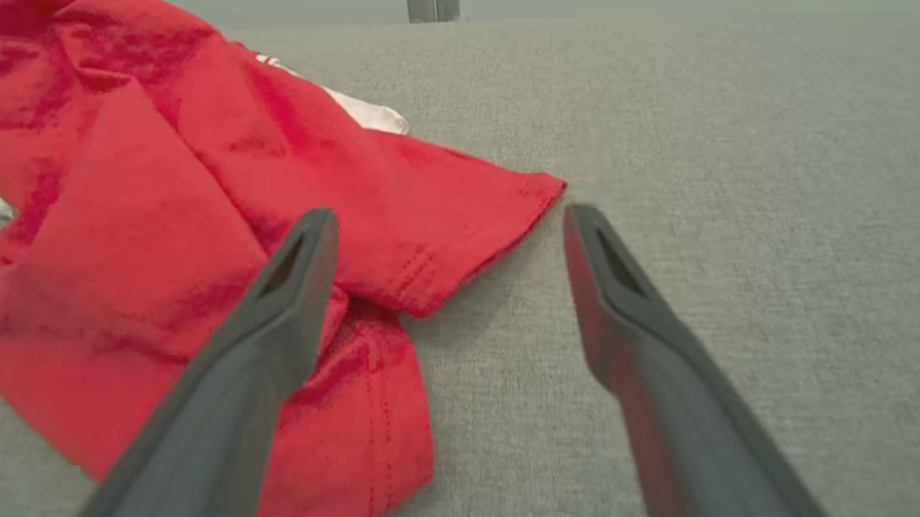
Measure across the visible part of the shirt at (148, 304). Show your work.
Real span ≈ 18.8 cm
Edges: (76, 463), (260, 60)
Apparent span = √((260 - 76)² + (463 - 60)²) = 443 px
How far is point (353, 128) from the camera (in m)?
0.258
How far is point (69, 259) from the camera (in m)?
0.184
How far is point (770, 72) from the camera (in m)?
0.331
